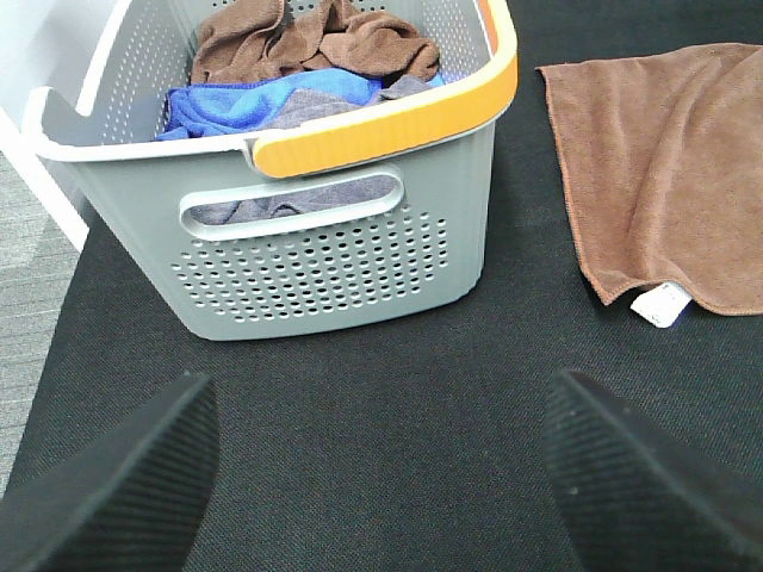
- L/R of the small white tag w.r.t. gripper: right
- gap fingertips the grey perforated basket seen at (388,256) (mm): 254
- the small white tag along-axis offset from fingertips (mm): 261
